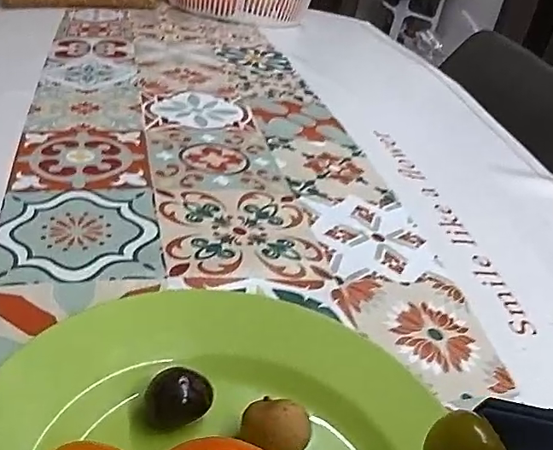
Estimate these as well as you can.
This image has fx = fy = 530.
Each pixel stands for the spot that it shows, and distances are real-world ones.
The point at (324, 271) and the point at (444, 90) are 55 cm apart.
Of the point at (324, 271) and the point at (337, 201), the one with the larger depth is the point at (337, 201).
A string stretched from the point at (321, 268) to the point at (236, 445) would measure 21 cm.
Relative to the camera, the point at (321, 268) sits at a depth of 32 cm.
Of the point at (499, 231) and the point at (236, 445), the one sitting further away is the point at (499, 231).
